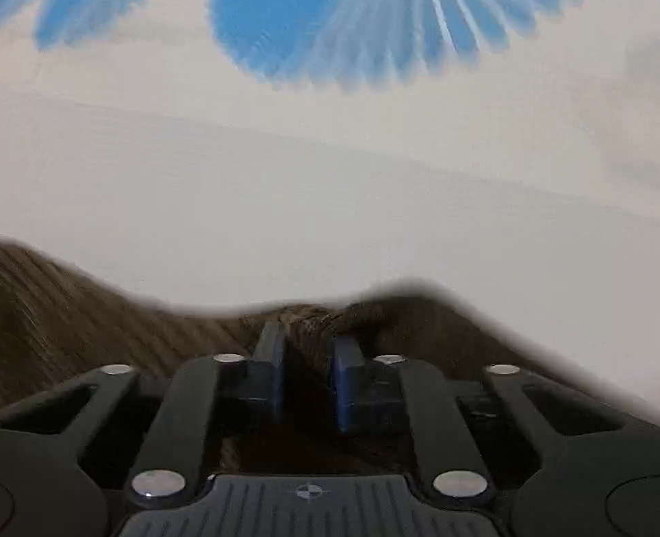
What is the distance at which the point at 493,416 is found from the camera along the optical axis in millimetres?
81

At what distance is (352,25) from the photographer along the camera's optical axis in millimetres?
261

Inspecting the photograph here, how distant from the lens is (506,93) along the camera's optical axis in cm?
21.1

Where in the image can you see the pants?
(42, 325)

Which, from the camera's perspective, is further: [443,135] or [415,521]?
[443,135]

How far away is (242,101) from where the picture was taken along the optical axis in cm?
27.5

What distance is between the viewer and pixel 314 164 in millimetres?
240

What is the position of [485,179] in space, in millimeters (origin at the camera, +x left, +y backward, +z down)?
(-65, -202, -36)

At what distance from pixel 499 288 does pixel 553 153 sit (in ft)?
0.20

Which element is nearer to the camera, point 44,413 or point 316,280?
point 44,413

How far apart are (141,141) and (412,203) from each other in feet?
0.60

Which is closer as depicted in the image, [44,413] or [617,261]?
[44,413]

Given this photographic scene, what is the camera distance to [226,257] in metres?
0.24

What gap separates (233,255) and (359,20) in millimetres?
147

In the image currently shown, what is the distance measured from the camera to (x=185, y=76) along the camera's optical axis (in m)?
0.30

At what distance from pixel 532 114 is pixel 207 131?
0.575 feet

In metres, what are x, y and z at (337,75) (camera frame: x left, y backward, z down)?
(-0.004, -0.253, -0.100)

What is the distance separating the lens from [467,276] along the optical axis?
7.58 inches
